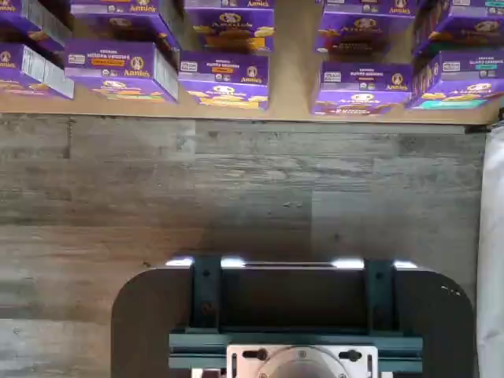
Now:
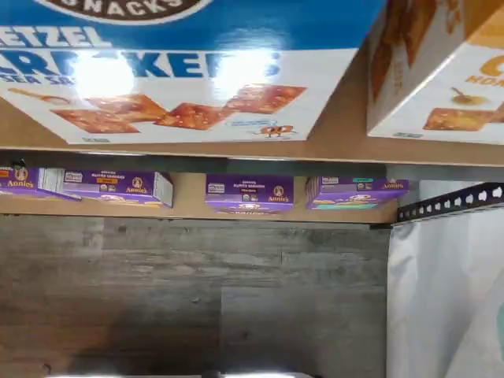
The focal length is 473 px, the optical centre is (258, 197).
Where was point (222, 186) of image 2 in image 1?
[339, 74]
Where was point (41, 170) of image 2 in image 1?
[155, 60]
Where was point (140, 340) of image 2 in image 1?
[234, 241]
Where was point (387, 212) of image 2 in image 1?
[487, 113]
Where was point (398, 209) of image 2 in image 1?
[500, 109]
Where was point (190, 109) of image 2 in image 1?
out of view
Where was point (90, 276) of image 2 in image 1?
[184, 180]
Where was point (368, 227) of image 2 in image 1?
[464, 131]
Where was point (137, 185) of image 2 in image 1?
[252, 74]
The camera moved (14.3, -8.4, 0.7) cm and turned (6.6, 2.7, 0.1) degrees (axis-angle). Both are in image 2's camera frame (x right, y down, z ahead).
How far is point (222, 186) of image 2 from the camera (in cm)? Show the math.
Same point in image 1: (339, 74)
Lens distortion: small
Corrected for the turn = (339, 74) rotated by (-6.6, -2.7, -0.1) degrees = (314, 131)
Shift in x = 314 − 222 = 92 px
Pixels from centre = 314 − 258 = 56 px
Depth = (focal length × move right − pixels from centre × move ahead) / shift = (473 × 14.3 − 56 × 0.7) / 92 = (6763.9 − 39.2) / 92 = 6724.7 / 92 = 73.1 cm
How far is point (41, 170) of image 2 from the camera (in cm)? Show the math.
Same point in image 1: (155, 60)
Lens distortion: small
Corrected for the turn = (155, 60) rotated by (-6.6, -2.7, -0.1) degrees = (134, 116)
Shift in x = 134 − 41 = 93 px
Pixels from centre = 134 − 258 = -124 px
Depth = (focal length × move right − pixels from centre × move ahead) / shift = (473 × 14.3 − (-124) × 0.7) / 93 = (6763.9 − (-86.8)) / 93 = 6850.7 / 93 = 73.7 cm
